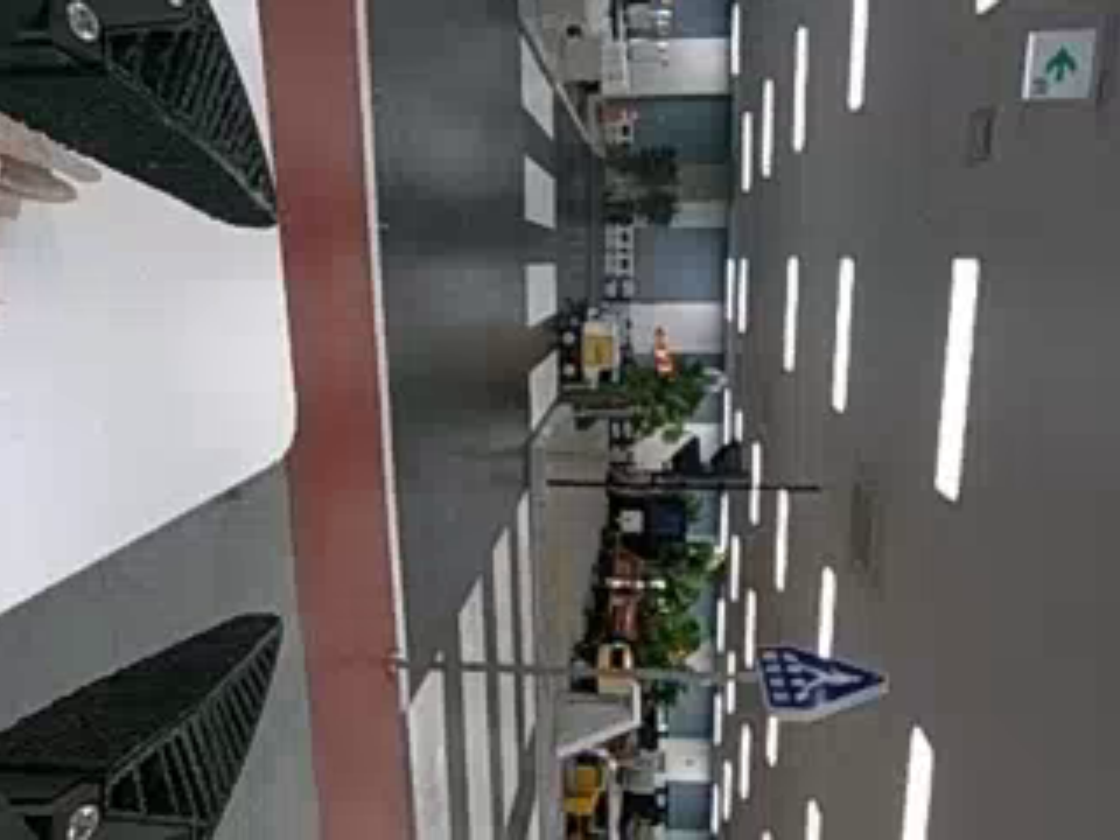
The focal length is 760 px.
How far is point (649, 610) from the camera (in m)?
12.08
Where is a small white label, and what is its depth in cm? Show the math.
Pixel: (1062, 47)
Endpoints: (1027, 64), (1093, 64)
Size in the image = 1093 - 1027 = 66 px
Real size ≈ 21.8 cm
Distance from the camera = focal length * real size / size in the image = 760 * 21.8 / 66 = 251.0 cm
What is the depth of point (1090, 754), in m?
2.77
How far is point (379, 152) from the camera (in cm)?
322.7
